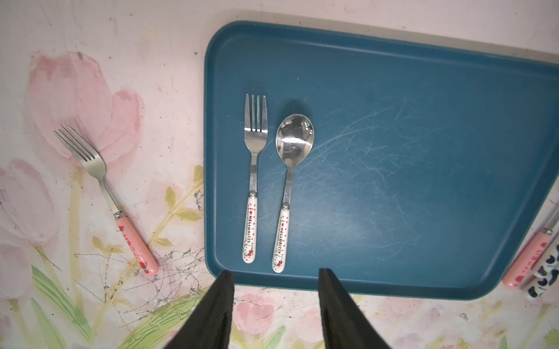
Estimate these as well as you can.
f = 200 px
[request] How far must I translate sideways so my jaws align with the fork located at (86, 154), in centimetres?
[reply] left 20.2
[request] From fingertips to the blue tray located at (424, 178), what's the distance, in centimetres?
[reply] 20.7
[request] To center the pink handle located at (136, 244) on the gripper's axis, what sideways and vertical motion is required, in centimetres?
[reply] left 16.5; down 8.9
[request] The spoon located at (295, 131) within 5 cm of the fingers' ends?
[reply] No
